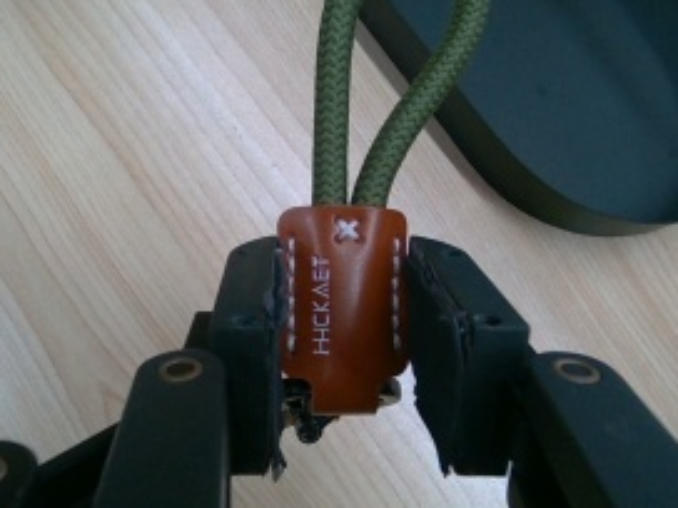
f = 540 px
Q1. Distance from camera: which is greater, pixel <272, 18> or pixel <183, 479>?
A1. Pixel <272, 18>.

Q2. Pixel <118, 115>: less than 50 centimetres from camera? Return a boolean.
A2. True

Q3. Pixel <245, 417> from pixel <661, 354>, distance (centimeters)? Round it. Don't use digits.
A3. Twenty-three centimetres.

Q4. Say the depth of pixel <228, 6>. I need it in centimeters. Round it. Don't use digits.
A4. Twenty-four centimetres.

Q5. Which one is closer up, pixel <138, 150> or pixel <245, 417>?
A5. Pixel <245, 417>.

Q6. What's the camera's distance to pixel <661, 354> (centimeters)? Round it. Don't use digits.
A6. Twenty-four centimetres.

